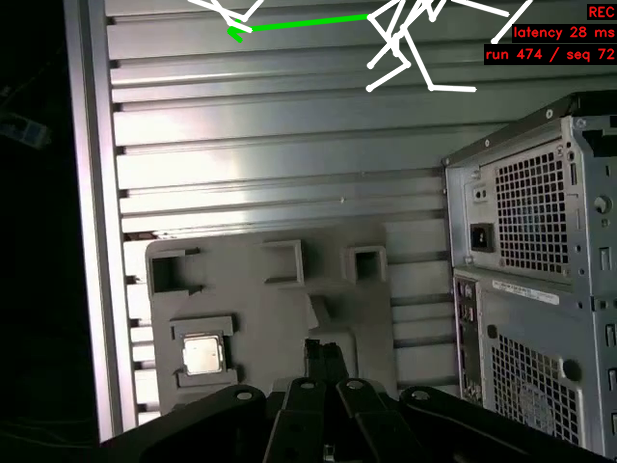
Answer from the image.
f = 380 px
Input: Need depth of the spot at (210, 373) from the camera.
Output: 33.7 cm
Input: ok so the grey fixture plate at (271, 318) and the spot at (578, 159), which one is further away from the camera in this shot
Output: The grey fixture plate at (271, 318)
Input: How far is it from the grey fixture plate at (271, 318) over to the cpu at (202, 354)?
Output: 6.7 cm
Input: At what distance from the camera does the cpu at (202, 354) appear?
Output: 33.5 cm
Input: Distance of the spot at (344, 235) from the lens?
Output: 35.4 cm
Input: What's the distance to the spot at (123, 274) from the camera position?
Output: 35.3 cm
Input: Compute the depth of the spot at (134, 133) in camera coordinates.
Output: 35.2 cm
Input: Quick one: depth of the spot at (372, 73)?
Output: 35.6 cm
